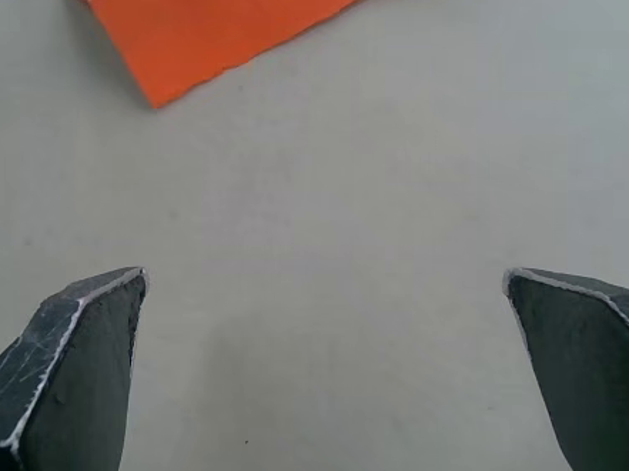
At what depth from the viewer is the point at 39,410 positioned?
6.0cm

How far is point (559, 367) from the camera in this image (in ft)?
0.29

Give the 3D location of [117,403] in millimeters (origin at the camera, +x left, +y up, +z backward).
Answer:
(30, -25, -84)

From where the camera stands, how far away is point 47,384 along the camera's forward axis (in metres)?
0.06

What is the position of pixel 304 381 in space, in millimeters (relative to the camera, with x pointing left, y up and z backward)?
(3, -36, -138)

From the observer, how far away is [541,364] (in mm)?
95

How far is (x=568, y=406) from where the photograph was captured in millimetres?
86

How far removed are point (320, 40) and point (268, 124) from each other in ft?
0.13

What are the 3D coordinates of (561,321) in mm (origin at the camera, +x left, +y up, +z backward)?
(-38, -13, -88)

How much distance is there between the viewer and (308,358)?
141 millimetres

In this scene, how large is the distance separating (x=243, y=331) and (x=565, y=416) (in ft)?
0.27

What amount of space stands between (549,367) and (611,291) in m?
0.02

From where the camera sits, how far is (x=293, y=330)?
0.14 m

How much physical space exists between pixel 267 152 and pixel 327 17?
0.191ft

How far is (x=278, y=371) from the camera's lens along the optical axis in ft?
0.46

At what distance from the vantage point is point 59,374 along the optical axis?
6.4cm

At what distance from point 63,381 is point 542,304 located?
74 millimetres

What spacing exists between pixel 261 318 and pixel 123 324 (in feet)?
0.19
